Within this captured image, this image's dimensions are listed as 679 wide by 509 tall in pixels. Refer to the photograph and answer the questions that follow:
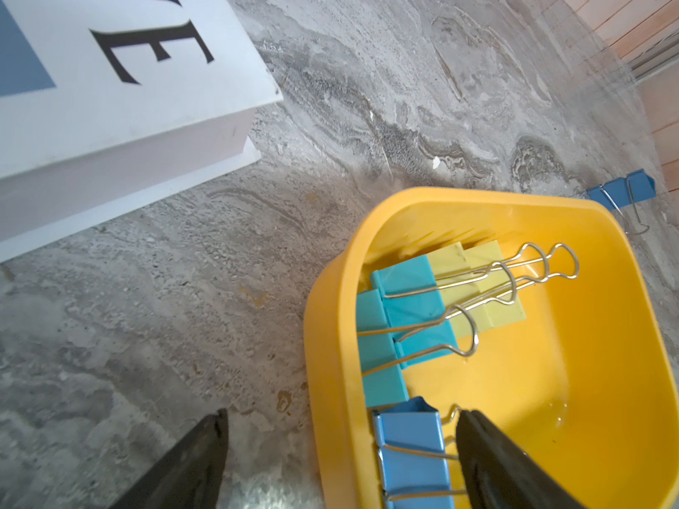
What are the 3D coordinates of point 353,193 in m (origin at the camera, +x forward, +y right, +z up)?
(0.171, 0.009, 0.034)

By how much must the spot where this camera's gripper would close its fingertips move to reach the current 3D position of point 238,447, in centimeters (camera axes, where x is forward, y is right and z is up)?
(2.2, -4.3, -2.3)

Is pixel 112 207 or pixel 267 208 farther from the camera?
pixel 267 208

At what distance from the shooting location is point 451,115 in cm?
23.4

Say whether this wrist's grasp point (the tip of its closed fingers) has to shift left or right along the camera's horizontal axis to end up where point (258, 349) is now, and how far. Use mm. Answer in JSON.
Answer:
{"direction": "left", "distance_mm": 38}

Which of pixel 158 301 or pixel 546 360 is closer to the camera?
pixel 158 301

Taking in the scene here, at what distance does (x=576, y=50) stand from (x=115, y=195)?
0.584 meters

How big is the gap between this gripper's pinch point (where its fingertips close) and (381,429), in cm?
4.6

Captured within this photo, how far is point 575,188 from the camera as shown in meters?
0.314

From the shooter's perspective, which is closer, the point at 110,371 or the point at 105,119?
the point at 105,119

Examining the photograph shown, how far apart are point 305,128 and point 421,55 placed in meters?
0.137

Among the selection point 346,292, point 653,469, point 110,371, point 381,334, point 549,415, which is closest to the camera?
point 346,292

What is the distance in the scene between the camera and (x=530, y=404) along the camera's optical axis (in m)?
0.199

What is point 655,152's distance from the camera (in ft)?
1.638

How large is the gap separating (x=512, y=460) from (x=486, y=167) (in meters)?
0.226

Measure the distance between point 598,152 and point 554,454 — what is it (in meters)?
0.365

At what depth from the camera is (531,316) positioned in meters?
0.220

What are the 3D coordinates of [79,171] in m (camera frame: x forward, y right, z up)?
(0.084, -0.075, 0.023)

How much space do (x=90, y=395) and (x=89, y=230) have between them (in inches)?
2.19

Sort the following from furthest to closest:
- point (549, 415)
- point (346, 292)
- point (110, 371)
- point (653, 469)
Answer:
point (549, 415) → point (653, 469) → point (110, 371) → point (346, 292)

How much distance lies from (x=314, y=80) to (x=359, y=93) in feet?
0.106

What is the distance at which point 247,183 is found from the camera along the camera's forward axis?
14.2 cm

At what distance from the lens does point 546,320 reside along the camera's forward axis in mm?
227

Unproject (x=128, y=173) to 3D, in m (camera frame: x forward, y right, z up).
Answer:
(0.100, -0.073, 0.026)

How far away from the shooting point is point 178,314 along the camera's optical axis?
0.117 meters

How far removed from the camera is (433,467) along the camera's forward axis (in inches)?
4.89

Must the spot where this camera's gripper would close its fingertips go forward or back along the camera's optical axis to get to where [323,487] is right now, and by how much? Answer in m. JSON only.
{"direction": "forward", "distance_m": 0.023}
